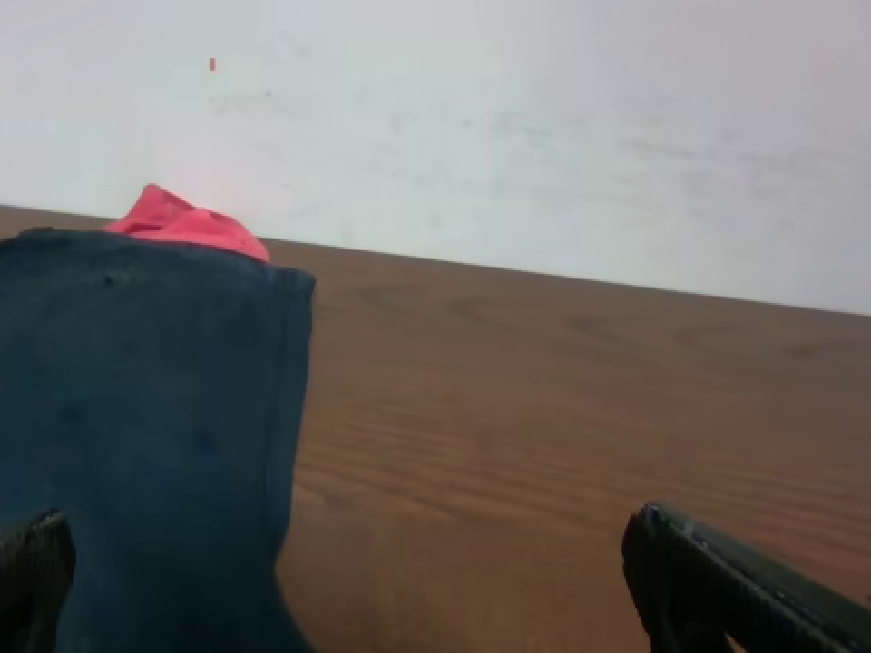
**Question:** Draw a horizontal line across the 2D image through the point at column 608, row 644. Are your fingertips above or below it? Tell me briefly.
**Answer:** In the 2D image, the fingertips are above the point at column 608, row 644.

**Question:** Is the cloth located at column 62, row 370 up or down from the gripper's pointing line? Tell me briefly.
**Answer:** Move the gripper down.

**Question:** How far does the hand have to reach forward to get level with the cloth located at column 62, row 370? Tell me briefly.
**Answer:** The cloth located at column 62, row 370: 18.9 centimeters.

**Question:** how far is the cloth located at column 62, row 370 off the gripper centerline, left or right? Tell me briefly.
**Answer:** My estimate is 14.8 centimeters to the left.

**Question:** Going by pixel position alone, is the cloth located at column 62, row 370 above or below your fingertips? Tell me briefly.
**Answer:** The cloth located at column 62, row 370 appears above the fingertips in the photo.

